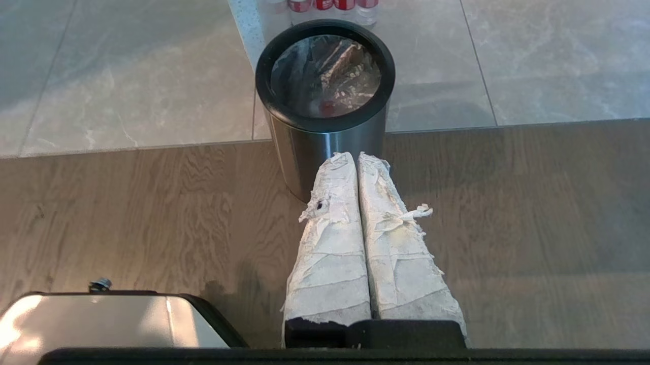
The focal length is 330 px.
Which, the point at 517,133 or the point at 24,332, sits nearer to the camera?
the point at 24,332

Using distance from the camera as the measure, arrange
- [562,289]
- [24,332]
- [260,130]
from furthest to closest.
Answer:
[260,130] → [562,289] → [24,332]

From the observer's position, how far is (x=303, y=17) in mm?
951

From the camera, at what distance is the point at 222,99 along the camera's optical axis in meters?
0.89

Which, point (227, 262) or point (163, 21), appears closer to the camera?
point (227, 262)

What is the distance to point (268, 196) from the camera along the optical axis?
0.78m

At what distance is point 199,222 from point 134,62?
561 millimetres

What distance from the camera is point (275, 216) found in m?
0.76

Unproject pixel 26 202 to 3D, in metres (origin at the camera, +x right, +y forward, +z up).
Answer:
(-0.733, 0.797, -0.041)

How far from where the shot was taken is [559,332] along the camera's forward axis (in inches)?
25.87

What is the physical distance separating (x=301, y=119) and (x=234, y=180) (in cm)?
36.8

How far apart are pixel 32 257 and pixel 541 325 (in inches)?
44.14

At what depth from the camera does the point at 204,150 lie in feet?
2.73

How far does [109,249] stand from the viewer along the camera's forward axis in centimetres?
74.4

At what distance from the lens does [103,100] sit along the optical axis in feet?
2.98

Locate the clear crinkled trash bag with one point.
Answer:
(329, 76)

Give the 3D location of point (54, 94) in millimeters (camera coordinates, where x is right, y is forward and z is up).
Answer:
(-773, 925, 260)

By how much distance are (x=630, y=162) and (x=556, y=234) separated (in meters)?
0.30
